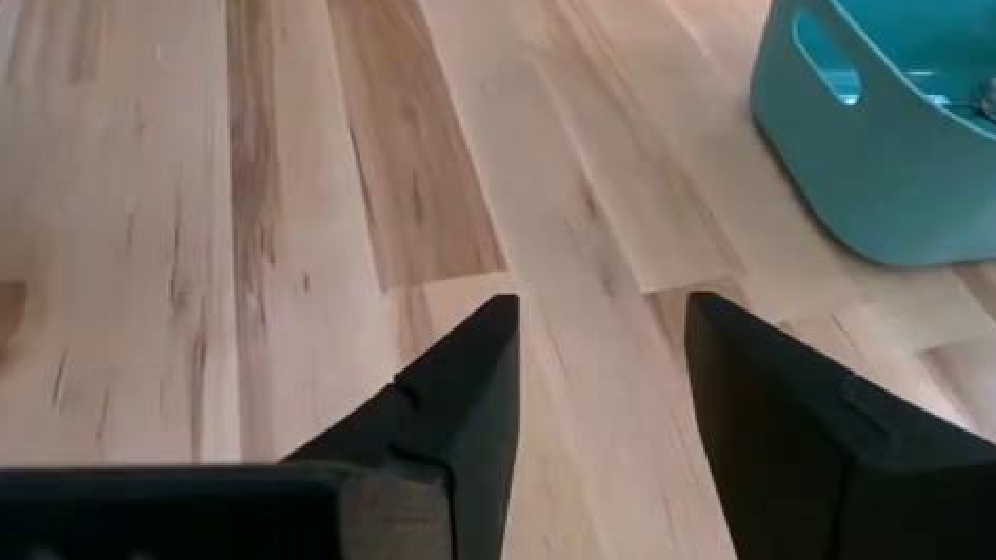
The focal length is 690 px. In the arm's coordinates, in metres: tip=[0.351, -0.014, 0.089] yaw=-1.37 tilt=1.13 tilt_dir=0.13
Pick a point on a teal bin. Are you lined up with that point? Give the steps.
Teal bin: pixel (952, 142)
Going straight down, the gripper lands at: (527, 538)
Offset right in the image ~ 0.121 m
Offset up in the image ~ 0.098 m
Image right, in the arm's axes = (cos(yaw), sin(yaw)) = (cos(-1.37), sin(-1.37)) = (0.199, -0.980)
Image up, in the arm's axes = (-sin(yaw), cos(yaw)) = (0.980, 0.199)
Move = offset right * image right + offset up * image up = 0.121 * (0.199, -0.980) + 0.098 * (0.980, 0.199) = (0.120, -0.099) m
New position = tip + move = (0.351, -0.014) + (0.120, -0.099) = (0.471, -0.113) m
Distance to move = sqrt(0.120**2 + (-0.099)**2) = 0.156 m
Lined up (within 0.02 m)? 0.156 >= 0.02, so no
